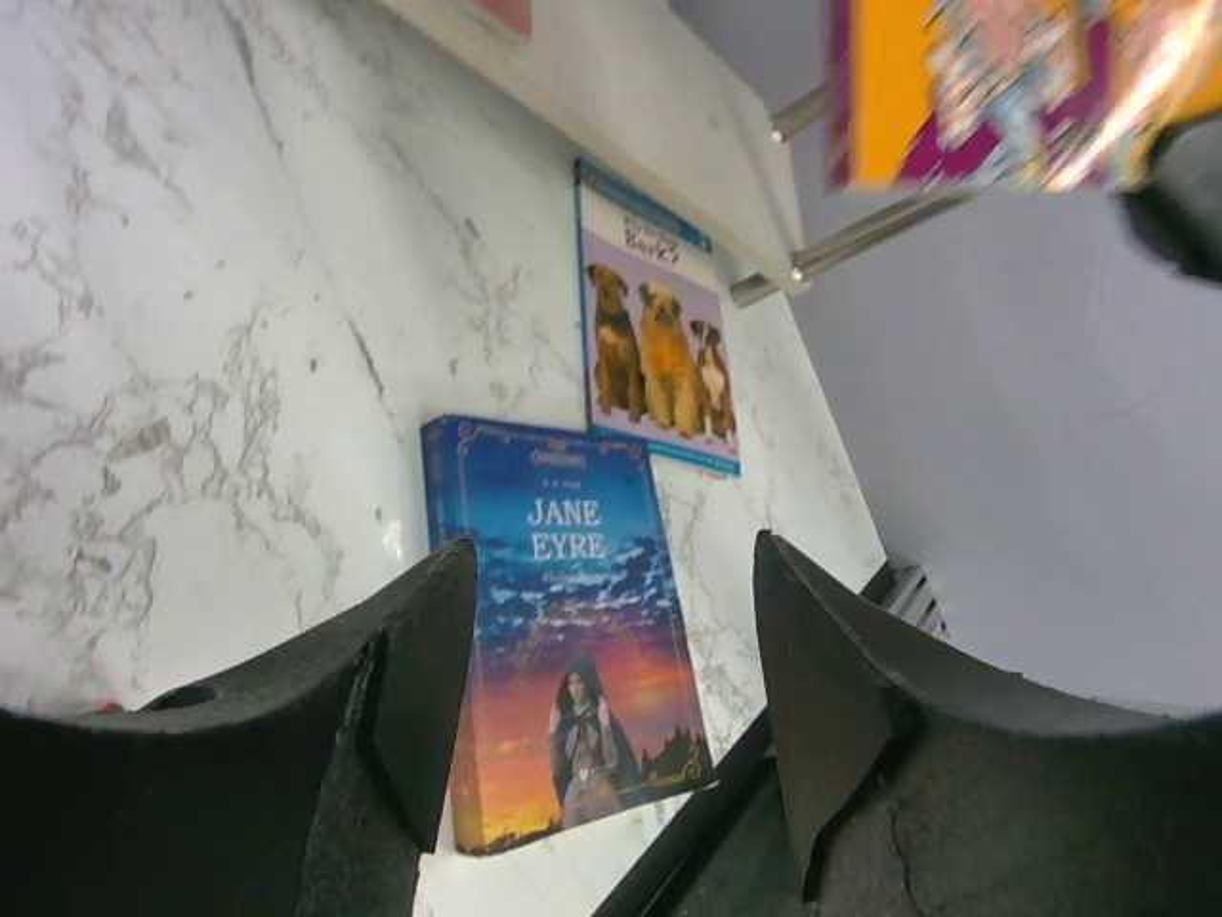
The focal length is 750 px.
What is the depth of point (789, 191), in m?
0.693
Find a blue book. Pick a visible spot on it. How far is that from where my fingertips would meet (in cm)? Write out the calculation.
Where the fingertips would meet: pixel (613, 555), depth ≈ 14.9 cm
Blue book: pixel (583, 725), depth ≈ 38.6 cm
Forward = object depth - fingertip depth = 38.6 - 14.9 = 23.7 cm
Right of the fingertips ≈ -1.8 cm
Down from the fingertips ≈ 11.8 cm
Straight-line distance = √(forward² + right² + down²) = √(23.7² + (-1.8)² + 11.8²) = 26.5 cm
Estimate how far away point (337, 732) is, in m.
0.075
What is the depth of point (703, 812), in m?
0.483
